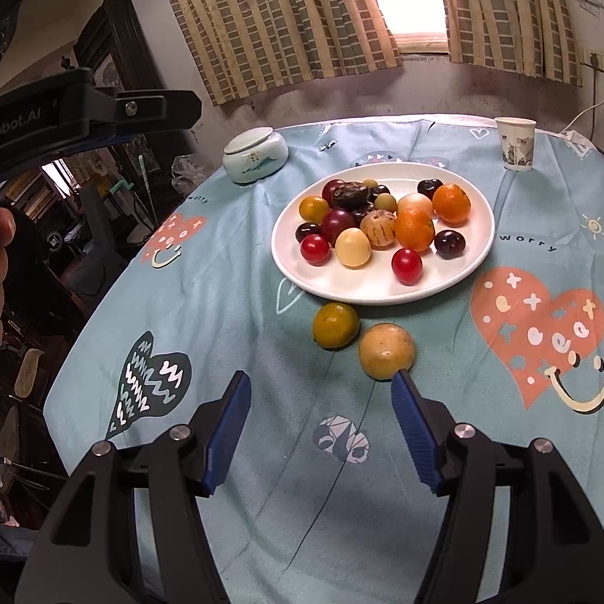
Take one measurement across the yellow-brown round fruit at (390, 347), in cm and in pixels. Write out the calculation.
Real size ≈ 4.5 cm
Edges: (360, 363), (411, 337)
Size in the image = √((411 − 360)² + (363 − 337)²) = 57 px
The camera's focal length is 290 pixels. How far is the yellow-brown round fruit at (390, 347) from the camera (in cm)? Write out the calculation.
Distance = focal length × real size ÷ size in the image = 290 × 4.5 ÷ 57 = 22.9 cm
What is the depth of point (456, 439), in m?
0.07
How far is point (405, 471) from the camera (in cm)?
17.6
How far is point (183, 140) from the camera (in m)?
1.37
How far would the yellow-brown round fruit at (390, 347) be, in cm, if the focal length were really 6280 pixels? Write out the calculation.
Distance = focal length × real size ÷ size in the image = 6280 × 4.5 ÷ 57 = 495.8 cm
